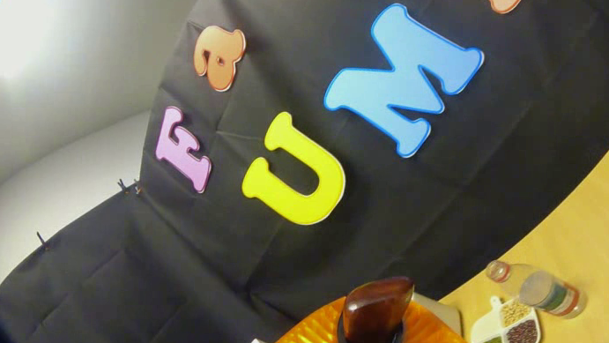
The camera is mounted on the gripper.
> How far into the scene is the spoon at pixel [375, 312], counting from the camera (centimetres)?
9.1 centimetres
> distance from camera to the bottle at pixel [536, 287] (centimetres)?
23.6 centimetres
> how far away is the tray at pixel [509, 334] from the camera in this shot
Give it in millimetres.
333 millimetres
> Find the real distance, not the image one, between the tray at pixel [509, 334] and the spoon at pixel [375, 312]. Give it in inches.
19.7 inches
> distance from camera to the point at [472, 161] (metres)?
0.576 metres
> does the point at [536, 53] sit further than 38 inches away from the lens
no
